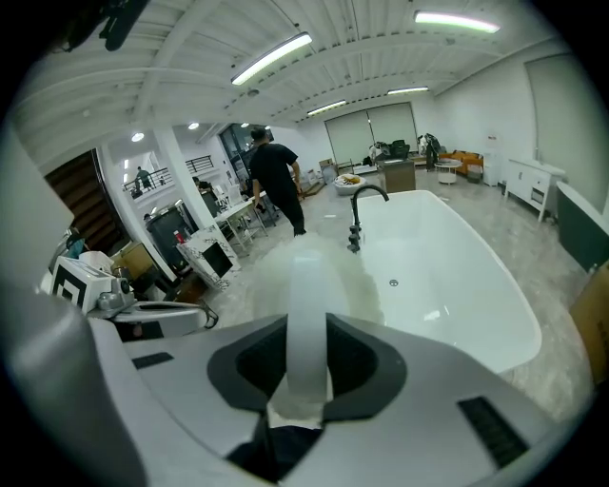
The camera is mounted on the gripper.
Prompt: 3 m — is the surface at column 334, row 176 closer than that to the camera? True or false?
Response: false

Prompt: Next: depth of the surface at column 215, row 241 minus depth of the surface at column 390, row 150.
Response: -1.0 m

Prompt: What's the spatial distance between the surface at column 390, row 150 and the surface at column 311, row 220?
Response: 2.5 m

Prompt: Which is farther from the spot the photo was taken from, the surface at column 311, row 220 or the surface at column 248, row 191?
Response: the surface at column 248, row 191

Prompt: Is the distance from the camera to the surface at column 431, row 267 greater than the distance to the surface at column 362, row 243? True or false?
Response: true

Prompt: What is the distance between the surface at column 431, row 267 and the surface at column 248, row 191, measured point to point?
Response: 7.5 m

